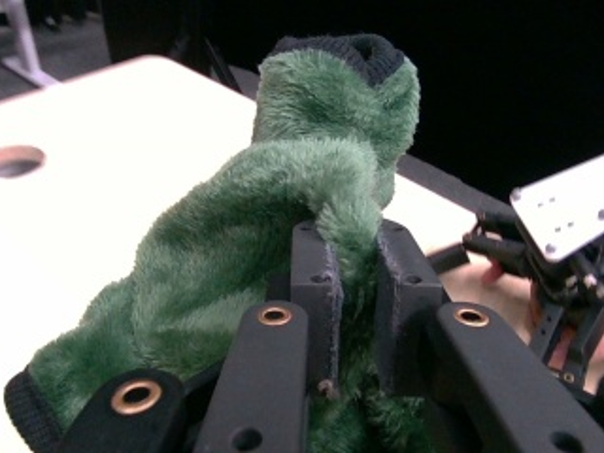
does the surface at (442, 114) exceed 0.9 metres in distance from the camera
Yes.

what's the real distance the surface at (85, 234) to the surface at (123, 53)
Looks like 1.35 metres.

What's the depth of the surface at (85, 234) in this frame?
Roughly 0.32 metres from the viewpoint.

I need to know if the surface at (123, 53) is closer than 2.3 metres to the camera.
Yes.

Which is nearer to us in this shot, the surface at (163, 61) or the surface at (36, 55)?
Pretty sure it's the surface at (163, 61).

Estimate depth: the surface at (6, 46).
Somewhere near 1.70 metres.

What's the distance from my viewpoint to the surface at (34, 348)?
That's 0.25 metres.

